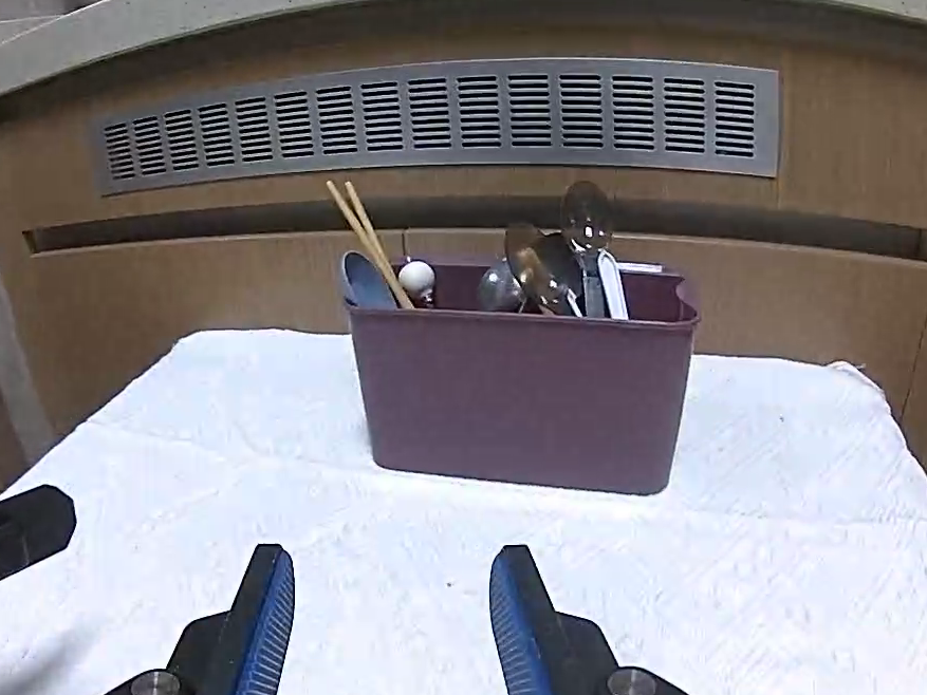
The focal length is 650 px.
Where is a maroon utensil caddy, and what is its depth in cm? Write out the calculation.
Location: (467, 391)
Edge pixels: (357, 366), (684, 384)
Size in pixels = sqrt((684 - 357)^2 + (384 - 366)^2) = 327 px
Real size: about 17.6 cm
Depth = focal length * real size / size in pixels = 650 * 17.6 / 327 = 35.0 cm
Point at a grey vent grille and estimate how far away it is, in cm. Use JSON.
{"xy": [672, 115], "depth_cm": 39.8}
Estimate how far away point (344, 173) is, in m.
0.499
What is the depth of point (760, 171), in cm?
39.5
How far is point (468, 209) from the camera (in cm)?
49.0
